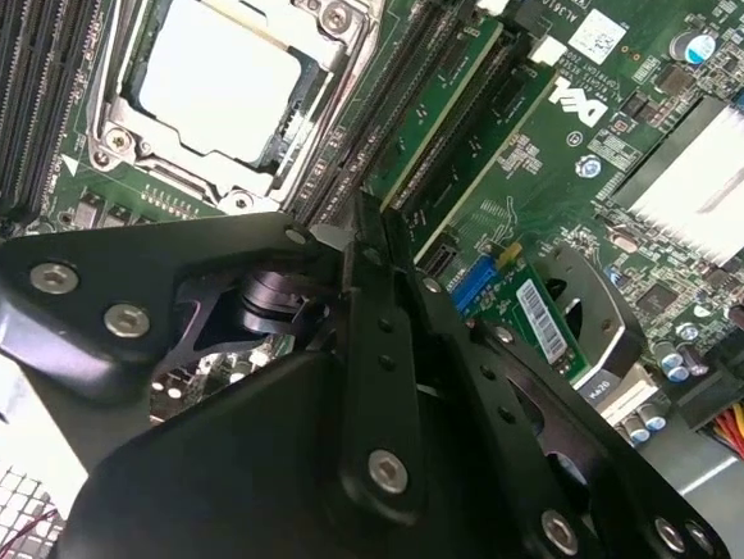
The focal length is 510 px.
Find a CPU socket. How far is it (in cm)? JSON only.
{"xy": [236, 58], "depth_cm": 15.4}
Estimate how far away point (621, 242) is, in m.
0.18
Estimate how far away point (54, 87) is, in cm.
16.7
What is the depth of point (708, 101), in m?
0.16
